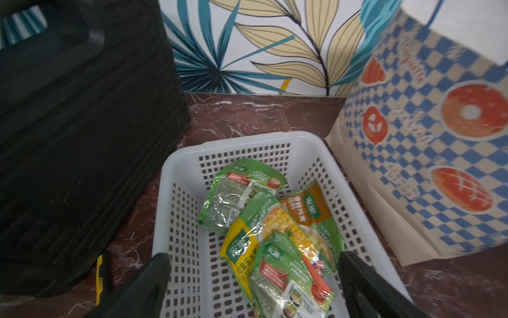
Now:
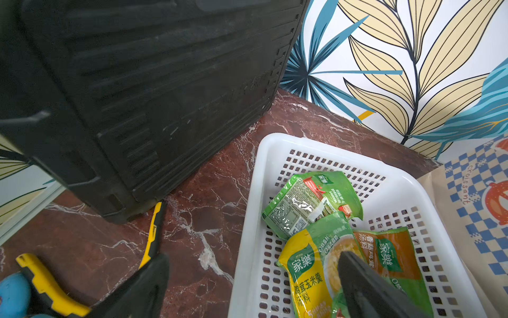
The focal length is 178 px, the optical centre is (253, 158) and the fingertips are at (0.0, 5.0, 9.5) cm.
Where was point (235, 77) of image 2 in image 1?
[110, 122]
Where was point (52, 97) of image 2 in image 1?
out of view
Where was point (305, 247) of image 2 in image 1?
[239, 232]
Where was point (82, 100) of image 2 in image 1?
out of view
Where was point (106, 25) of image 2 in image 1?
out of view
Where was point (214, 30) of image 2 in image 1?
[44, 106]
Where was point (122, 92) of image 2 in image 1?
out of view
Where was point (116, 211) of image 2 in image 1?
[46, 287]
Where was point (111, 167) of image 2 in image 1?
[4, 260]
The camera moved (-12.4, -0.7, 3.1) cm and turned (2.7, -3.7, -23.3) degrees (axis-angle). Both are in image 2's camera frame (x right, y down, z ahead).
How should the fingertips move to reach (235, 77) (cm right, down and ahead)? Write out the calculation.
Same point in image 1: (110, 122)
Lens distortion: small
Corrected for the turn = (110, 122) rotated by (-2.7, 3.7, 23.3) degrees = (152, 84)
Disparity in x = 152 - 235 = -83 px
Pixels from centre = 152 - 253 = -101 px
Depth = (focal length * move right - pixels from centre * move ahead) / disparity = (178 * (-12.4) - (-101) * 3.1) / (-83) = (-2207.2 - (-313.1)) / (-83) = -1894.1 / (-83) = 22.8 cm
Right of the camera: about -2.4 cm
Down from the camera: about -9.8 cm
Offset = (right, down, depth) - fingertips = (-2.4, -9.8, 22.8) - (0.0, 5.0, 9.5) = (-2.4, -14.8, 13.3) cm
Between the fingers? no
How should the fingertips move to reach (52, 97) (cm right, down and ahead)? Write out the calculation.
Same point in image 1: out of view, so can't triangulate
Estimated depth: about 9.6 cm
Right of the camera: about -10.9 cm
Down from the camera: about -3.1 cm
Offset = (right, down, depth) - fingertips = (-10.9, -3.1, 9.6) - (0.0, 5.0, 9.5) = (-10.9, -8.1, 0.1) cm
Between the fingers? no
